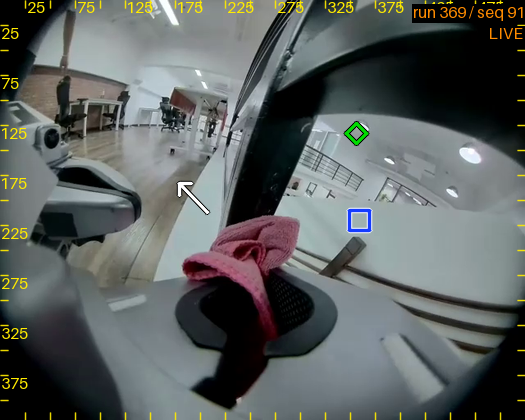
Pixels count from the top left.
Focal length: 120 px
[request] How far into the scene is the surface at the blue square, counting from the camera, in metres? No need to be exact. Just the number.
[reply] 1.1
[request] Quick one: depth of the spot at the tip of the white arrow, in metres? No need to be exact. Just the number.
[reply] 0.7
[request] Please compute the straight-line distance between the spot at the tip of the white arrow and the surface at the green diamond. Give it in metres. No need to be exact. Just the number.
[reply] 6.1
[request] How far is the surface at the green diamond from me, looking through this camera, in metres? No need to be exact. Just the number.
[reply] 3.9
